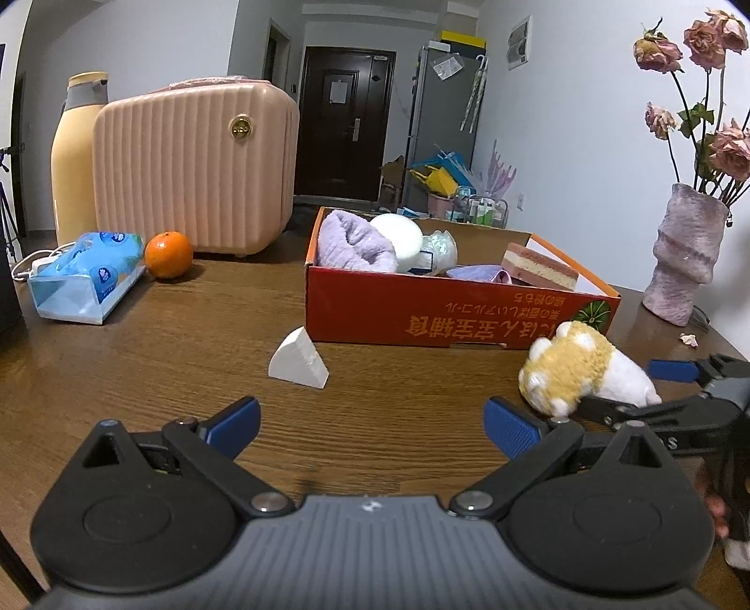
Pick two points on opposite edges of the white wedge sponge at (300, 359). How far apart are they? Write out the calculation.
Real size ~ 3.8 cm
Edges: (295, 383), (307, 334)
Size in the image = sqrt((307 - 295)**2 + (383 - 334)**2) = 50 px
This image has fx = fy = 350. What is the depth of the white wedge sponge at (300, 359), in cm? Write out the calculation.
Depth = focal length * real size / size in the image = 350 * 3.8 / 50 = 26.6 cm
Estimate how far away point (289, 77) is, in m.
3.43
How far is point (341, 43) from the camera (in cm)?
357.1
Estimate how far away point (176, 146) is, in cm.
36.1
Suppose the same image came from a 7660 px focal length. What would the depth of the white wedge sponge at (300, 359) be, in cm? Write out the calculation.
Depth = focal length * real size / size in the image = 7660 * 3.8 / 50 = 582.2 cm
